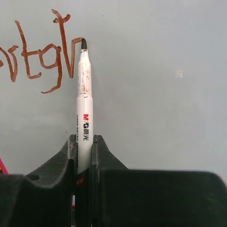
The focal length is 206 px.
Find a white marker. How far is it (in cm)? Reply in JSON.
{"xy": [84, 99], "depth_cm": 11.9}
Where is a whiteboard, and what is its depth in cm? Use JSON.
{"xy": [189, 94], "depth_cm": 15.4}
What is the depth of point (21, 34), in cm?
12.5
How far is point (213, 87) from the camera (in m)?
0.151
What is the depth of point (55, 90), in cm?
15.3
